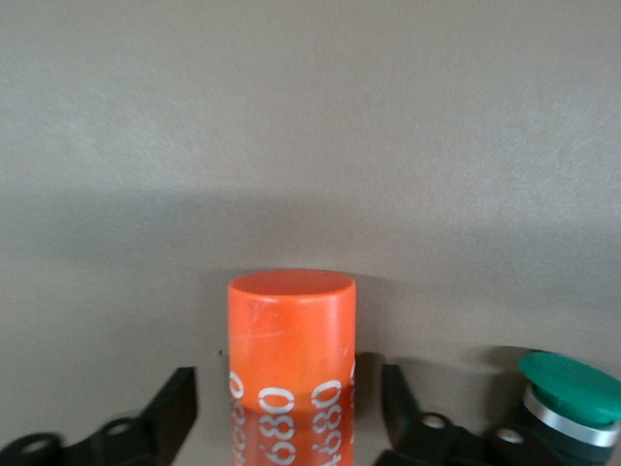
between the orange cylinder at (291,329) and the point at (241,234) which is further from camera The point at (241,234).
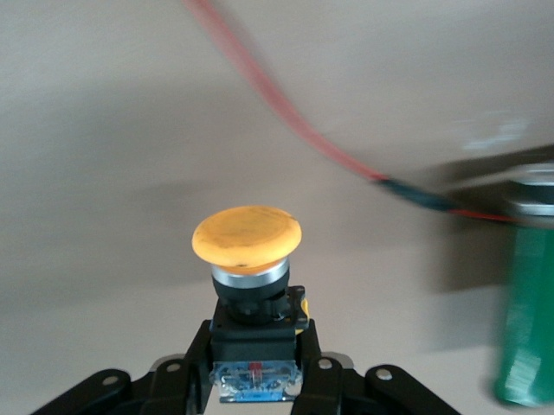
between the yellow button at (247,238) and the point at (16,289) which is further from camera The point at (16,289).
